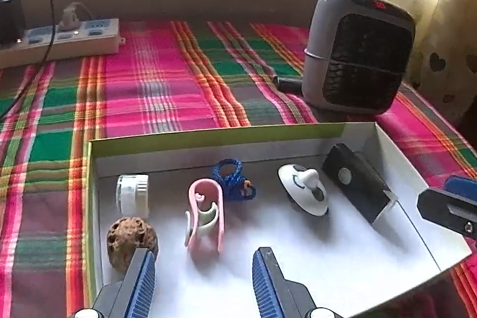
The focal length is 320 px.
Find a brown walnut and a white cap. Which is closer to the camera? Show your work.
Brown walnut: at (132, 239), depth ≈ 15.8 cm
White cap: at (132, 192), depth ≈ 18.3 cm
Compare the depths: 15.8 < 18.3
Answer: brown walnut
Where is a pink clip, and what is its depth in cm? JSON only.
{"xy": [206, 214], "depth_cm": 19.1}
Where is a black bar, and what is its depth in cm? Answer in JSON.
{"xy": [358, 183], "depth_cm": 21.7}
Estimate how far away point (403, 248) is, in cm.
20.0
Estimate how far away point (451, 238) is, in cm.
17.6
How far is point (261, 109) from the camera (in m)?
0.303
